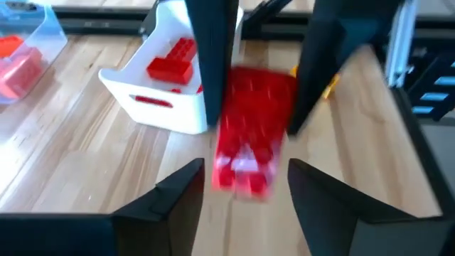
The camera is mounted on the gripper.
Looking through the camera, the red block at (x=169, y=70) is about 34.9 centimetres away.
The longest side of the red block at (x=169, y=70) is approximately 6.7 centimetres.
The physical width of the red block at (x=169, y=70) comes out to 3.5 centimetres.
